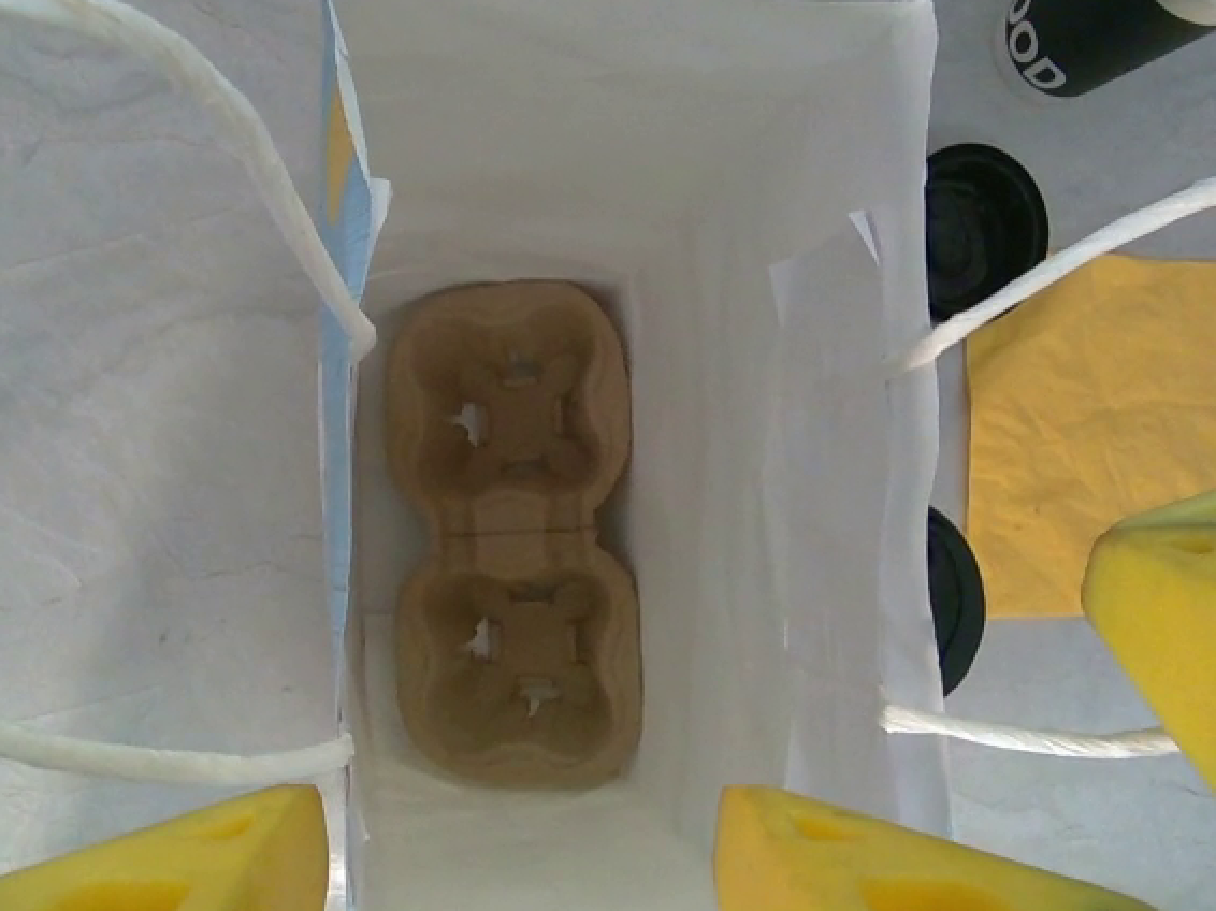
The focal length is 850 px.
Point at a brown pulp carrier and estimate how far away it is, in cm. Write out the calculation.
Position in the image: (510, 531)
Edges: (502, 283), (522, 787)
Apparent span = √((522 − 502)² + (787 − 283)²) = 504 px
True span ≈ 21.6 cm
Distance from the camera = focal length × true span ÷ apparent span = 850 × 21.6 ÷ 504 = 36.4 cm
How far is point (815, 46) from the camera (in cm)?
16.5
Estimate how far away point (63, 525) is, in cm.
37.8
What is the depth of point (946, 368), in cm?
44.8
